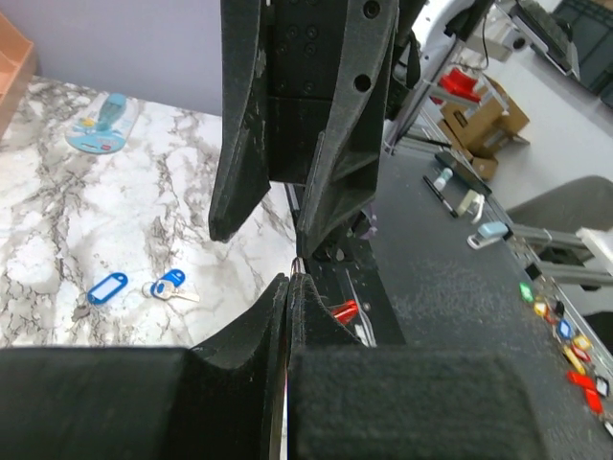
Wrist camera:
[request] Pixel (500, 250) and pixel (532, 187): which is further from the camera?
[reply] pixel (532, 187)
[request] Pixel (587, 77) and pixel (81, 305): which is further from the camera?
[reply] pixel (587, 77)
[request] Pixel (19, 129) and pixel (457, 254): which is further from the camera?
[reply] pixel (457, 254)
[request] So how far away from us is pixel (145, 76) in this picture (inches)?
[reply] 27.3 inches
